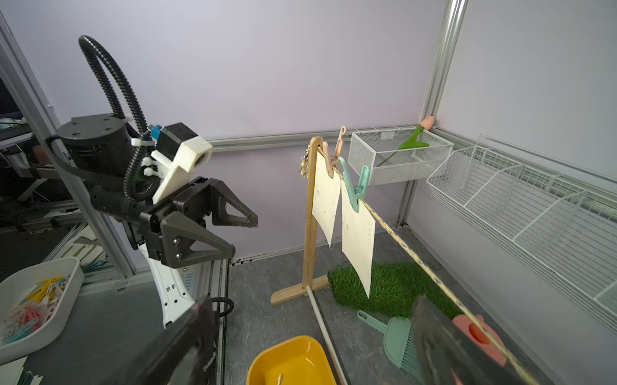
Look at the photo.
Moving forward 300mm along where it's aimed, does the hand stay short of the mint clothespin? no
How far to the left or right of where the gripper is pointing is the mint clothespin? Just about 58mm right.
